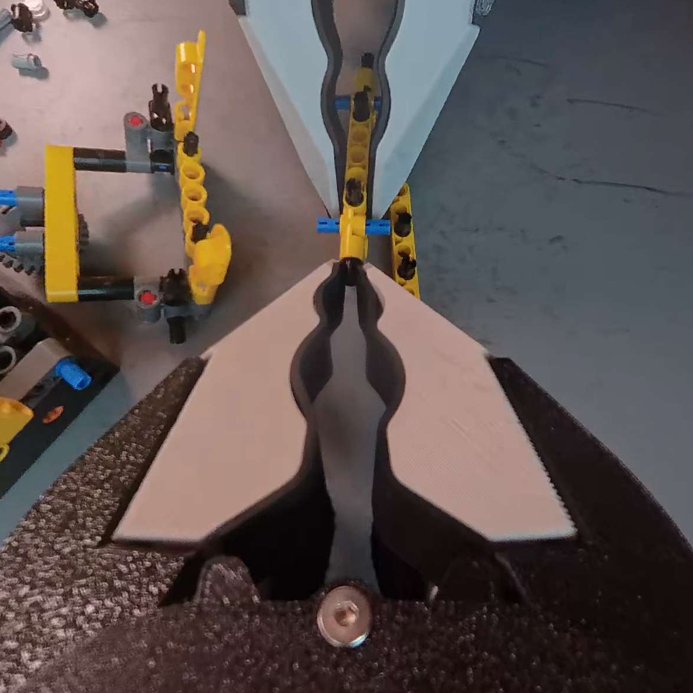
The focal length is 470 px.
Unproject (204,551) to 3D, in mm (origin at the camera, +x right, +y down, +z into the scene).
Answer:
(-19, 27, 65)

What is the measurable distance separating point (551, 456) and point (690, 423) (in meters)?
0.117

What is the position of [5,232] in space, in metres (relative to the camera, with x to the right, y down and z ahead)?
(-0.108, -0.037, 0.152)

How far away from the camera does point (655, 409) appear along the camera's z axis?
15.9 centimetres

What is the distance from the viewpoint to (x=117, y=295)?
0.500 ft

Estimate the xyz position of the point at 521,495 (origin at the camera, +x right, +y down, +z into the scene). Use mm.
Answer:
(26, 22, 71)

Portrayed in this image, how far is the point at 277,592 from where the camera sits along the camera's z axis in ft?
0.480

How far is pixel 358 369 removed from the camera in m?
0.163

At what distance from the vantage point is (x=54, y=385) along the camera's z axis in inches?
5.39

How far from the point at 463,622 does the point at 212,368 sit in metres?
0.063

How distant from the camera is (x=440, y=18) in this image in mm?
117

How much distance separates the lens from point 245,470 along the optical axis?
0.075 meters

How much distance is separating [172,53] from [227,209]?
0.251ft

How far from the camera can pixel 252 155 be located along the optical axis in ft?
0.592

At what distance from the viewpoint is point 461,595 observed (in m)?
0.059
